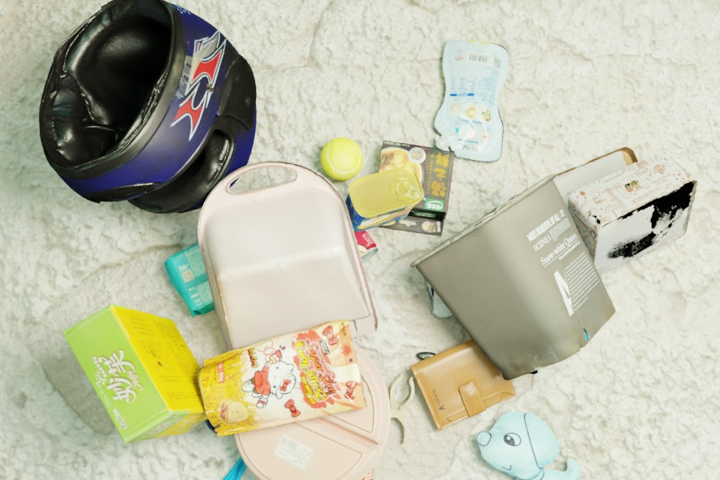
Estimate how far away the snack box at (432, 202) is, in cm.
114.5
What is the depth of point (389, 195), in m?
1.028
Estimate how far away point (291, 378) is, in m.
0.966
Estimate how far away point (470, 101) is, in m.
1.160
